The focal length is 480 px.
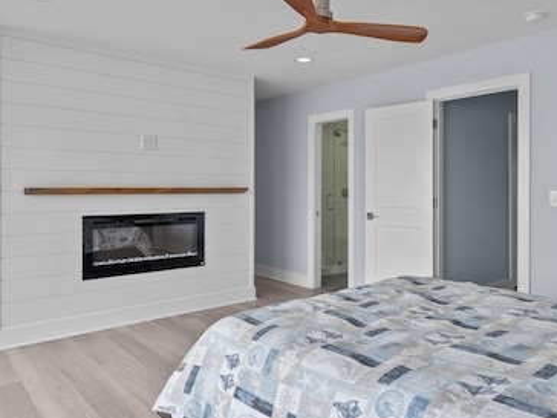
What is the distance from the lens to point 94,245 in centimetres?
427

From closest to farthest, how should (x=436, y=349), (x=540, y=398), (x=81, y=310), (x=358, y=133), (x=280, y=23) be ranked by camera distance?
(x=540, y=398) < (x=436, y=349) < (x=280, y=23) < (x=81, y=310) < (x=358, y=133)

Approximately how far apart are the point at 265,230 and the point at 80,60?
323cm

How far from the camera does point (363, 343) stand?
5.95 feet

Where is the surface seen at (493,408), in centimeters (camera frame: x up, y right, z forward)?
(-53, 58, 128)

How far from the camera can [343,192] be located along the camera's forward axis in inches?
268

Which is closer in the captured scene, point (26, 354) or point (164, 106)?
point (26, 354)

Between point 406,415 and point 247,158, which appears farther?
point 247,158

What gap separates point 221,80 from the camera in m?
4.95

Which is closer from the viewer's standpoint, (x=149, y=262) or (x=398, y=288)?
(x=398, y=288)

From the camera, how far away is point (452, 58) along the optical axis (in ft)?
13.7

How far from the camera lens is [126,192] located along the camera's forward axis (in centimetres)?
431

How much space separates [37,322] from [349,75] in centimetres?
367

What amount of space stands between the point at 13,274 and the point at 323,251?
386 cm

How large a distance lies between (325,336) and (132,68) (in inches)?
133

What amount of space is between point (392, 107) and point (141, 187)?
2.45m

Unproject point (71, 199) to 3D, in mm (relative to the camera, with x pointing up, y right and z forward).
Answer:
(82, -1709, 4111)

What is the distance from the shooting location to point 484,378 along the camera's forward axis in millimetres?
1464

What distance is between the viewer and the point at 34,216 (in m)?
3.95

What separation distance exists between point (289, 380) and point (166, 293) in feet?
10.4

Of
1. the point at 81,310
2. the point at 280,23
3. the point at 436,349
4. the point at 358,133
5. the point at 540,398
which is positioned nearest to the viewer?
the point at 540,398

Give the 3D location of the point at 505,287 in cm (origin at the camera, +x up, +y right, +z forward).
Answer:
(-89, 262, 545)

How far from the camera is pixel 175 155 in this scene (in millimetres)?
4687
